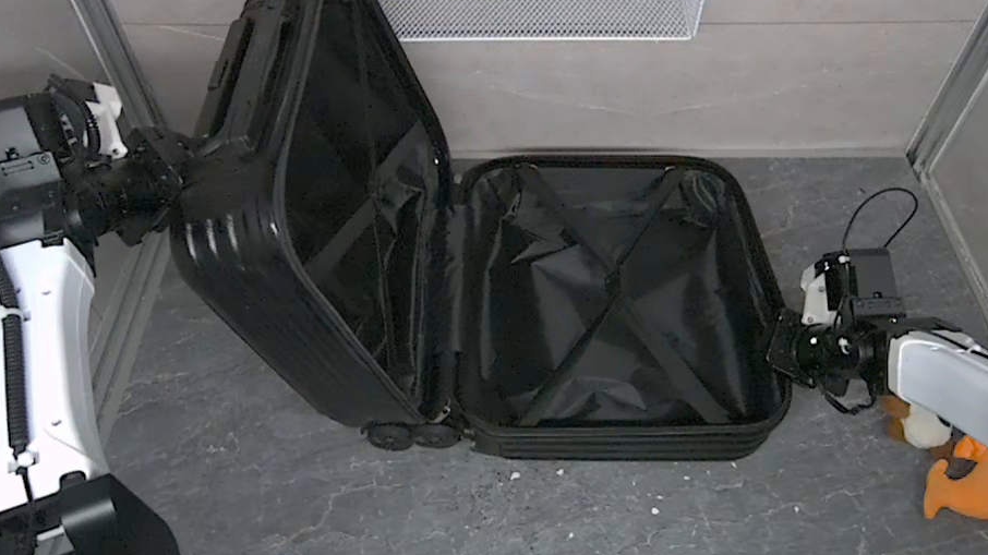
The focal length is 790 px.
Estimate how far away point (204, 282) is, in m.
0.632
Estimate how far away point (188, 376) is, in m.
1.000
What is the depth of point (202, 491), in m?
0.905
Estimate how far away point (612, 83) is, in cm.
115.7
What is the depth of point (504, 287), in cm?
107.2
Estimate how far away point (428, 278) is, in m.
0.972
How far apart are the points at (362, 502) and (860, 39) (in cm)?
89.5
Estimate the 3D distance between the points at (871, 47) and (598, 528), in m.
0.755
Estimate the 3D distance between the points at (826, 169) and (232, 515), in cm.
95.5
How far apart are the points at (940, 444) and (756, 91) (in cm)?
54.0
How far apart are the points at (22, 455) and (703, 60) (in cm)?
96.3
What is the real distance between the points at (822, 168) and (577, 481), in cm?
63.7
